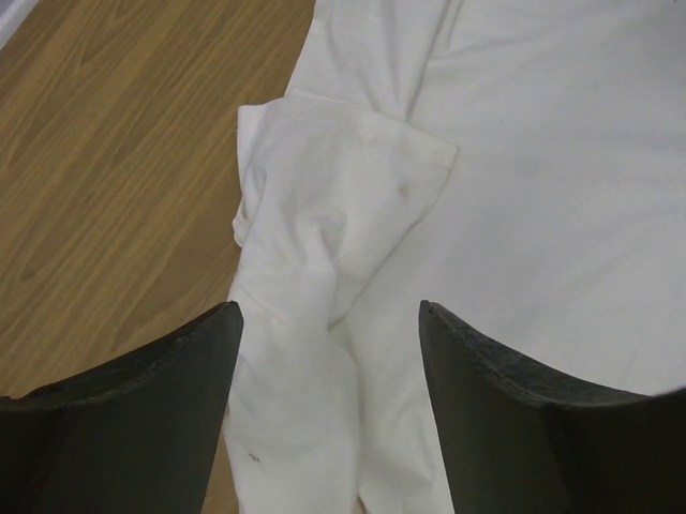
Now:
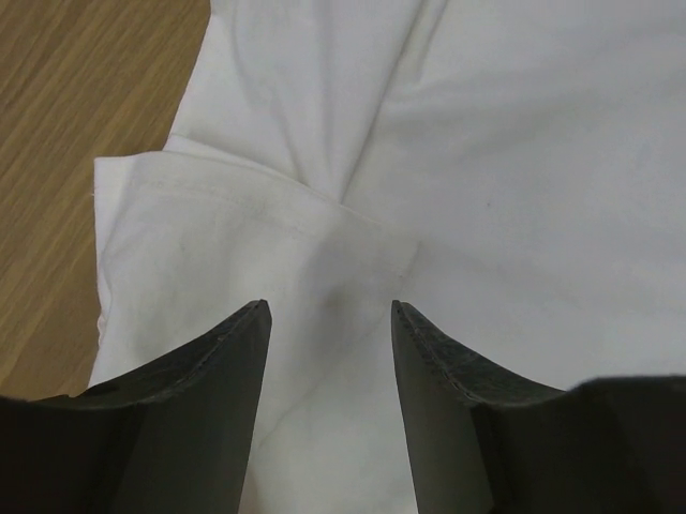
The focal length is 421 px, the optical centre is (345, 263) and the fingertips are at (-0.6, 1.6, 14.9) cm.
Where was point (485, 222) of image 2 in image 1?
[502, 133]
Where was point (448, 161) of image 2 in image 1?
[474, 95]
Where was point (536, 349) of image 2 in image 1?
[545, 216]
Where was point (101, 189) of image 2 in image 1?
[242, 126]
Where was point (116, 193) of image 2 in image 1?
[253, 128]
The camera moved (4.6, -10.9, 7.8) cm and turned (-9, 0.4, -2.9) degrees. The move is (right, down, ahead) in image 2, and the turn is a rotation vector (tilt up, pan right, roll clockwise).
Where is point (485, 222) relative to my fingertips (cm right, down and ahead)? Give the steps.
Same point in image 1: (502, 133)
Lens distortion: small
Corrected for the turn = (502, 133) rotated by (9, -0.4, 2.9) degrees = (517, 66)
Disparity in y = 66 - 222 = -156 px
Pixels from centre = 66 - 263 = -197 px
Depth = (focal length * move down - pixels from centre * move ahead) / disparity = (421 * (-10.9) - (-197) * 7.8) / (-156) = (-4588.9 - (-1536.6)) / (-156) = -3052.3 / (-156) = 19.6 cm
Right of the camera = (x - centre x) * depth / focal length = (485 - 345) * 19.6 / 421 = 6.5 cm
Down from the camera = (y - centre y) * depth / focal length = (222 - 263) * 19.6 / 421 = -1.9 cm
From the fingertips = (right, down, depth) - fingertips = (6.5, -1.9, 19.6) - (-0.6, 1.6, 14.9) = (7.1, -3.5, 4.7) cm
Between the fingers? no
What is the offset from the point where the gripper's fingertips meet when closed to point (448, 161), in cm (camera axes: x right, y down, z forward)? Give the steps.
Same point in image 1: (474, 95)
Lens distortion: small
Corrected for the turn = (474, 95) rotated by (9, -0.4, 2.9) degrees = (492, 21)
Disparity in y = 21 - 161 = -140 px
Pixels from centre = 21 - 263 = -242 px
Depth = (focal length * move down - pixels from centre * move ahead) / disparity = (421 * (-10.9) - (-242) * 7.8) / (-140) = (-4588.9 - (-1887.6)) / (-140) = -2701.3 / (-140) = 19.3 cm
Right of the camera = (x - centre x) * depth / focal length = (448 - 345) * 19.3 / 421 = 4.7 cm
Down from the camera = (y - centre y) * depth / focal length = (161 - 263) * 19.3 / 421 = -4.7 cm
From the fingertips = (right, down, depth) - fingertips = (4.7, -4.7, 19.3) - (-0.6, 1.6, 14.9) = (5.3, -6.3, 4.4) cm
Between the fingers? no
